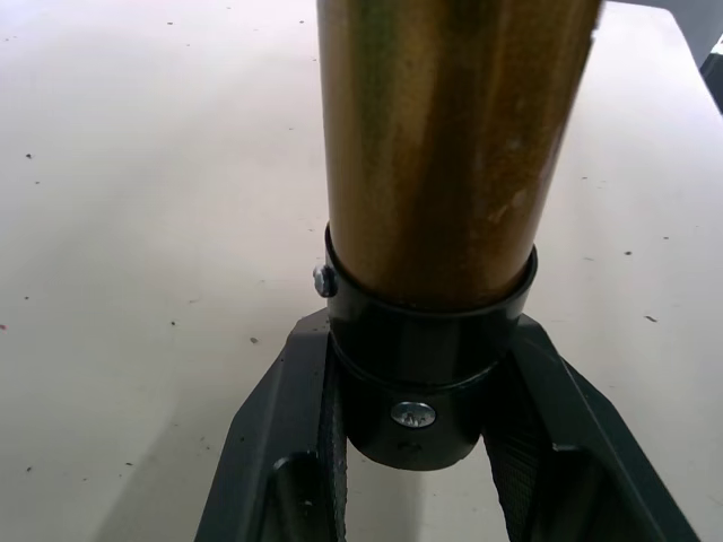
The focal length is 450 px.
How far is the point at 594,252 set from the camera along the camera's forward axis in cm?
16.5

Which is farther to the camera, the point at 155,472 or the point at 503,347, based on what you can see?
the point at 155,472

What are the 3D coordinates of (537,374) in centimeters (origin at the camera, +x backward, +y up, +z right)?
(-6.6, -1.6, 2.7)

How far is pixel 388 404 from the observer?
0.07 meters

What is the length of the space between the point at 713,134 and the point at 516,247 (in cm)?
26.1

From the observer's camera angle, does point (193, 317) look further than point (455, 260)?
Yes

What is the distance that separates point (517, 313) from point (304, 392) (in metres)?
0.03

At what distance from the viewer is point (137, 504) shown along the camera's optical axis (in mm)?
95

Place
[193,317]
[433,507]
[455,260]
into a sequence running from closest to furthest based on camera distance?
[455,260] → [433,507] → [193,317]

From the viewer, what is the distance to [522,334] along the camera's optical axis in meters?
0.07

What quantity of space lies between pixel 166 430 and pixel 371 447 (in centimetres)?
5.6

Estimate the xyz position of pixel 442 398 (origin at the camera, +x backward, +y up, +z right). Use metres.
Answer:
(-0.066, -0.019, 0.012)

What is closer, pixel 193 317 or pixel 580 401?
pixel 580 401

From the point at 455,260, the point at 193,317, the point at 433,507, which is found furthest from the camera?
the point at 193,317

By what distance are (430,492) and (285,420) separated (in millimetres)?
50

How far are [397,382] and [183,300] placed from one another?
0.288 ft

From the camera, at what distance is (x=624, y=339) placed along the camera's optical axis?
5.46 inches

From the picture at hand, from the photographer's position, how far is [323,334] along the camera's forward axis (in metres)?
0.08

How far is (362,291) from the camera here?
0.198 feet

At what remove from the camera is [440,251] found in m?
0.05

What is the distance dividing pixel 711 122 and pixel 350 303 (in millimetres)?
289

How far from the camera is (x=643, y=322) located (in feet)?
0.47

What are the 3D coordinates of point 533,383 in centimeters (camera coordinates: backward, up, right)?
(-6.5, -1.7, 2.6)
